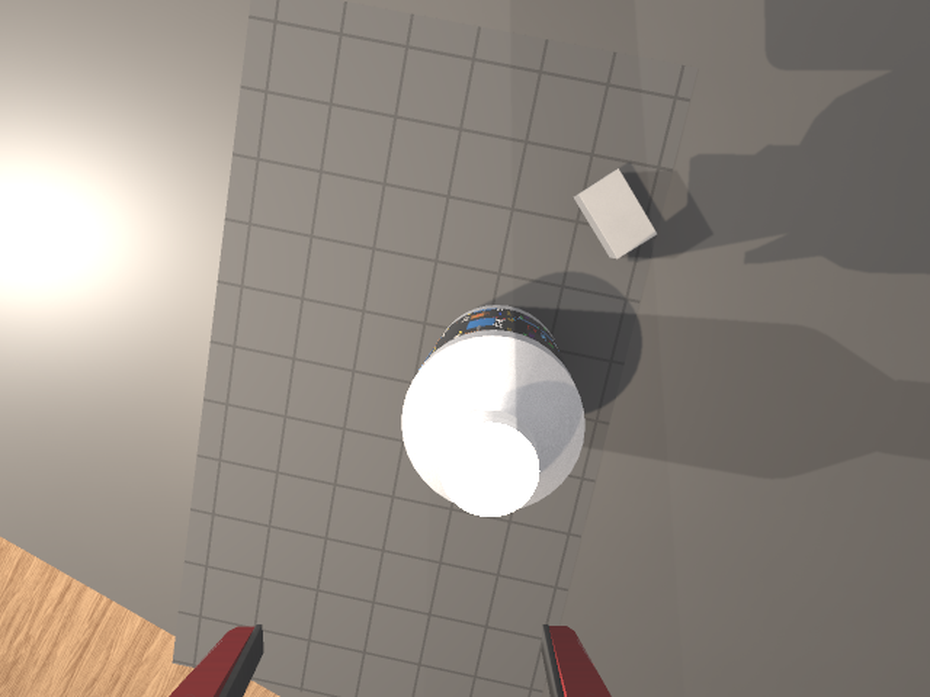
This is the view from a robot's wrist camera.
**gripper has to go right for the bottle seen at (x=493, y=413)?**
Yes

**Depth of the spot at pixel (x=441, y=376) from the viewer? A rough figure will do.**
22cm

**Tell me how much farther the gripper must advance to line up with the bottle seen at (x=493, y=413). A rough figure will do.**
11cm

**Depth of the spot at pixel (x=253, y=414) from the viewer? A rough figure will do.**
34cm

**Project the fingertip-to-block seen at (x=615, y=215) vector onto the approach axis: how long is it? A rough figure will do.**
22cm

**Operator question: how far should I jog the arm left/right and up/down to center on the block seen at (x=615, y=215)? A rough figure will do.**
Right by 8cm, up by 6cm

